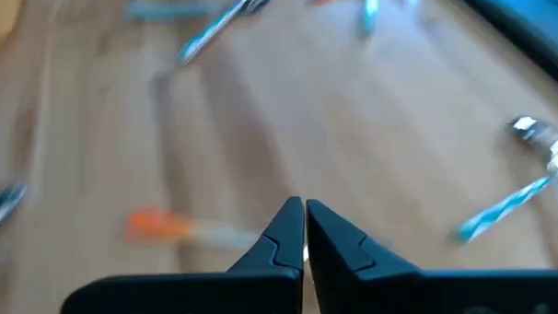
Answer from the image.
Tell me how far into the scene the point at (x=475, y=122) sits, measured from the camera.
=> I'd estimate 277 millimetres.
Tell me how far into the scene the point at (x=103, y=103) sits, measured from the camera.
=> I'd estimate 252 millimetres.
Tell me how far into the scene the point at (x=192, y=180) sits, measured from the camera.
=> I'd estimate 218 millimetres.
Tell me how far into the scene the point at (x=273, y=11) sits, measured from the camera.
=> I'd estimate 350 millimetres.
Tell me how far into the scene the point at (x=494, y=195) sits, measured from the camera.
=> I'd estimate 233 millimetres.
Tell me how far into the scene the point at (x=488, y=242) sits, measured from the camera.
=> I'd estimate 210 millimetres.
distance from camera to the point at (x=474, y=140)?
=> About 264 millimetres from the camera.
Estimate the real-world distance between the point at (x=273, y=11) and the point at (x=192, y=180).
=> It's about 236 millimetres.
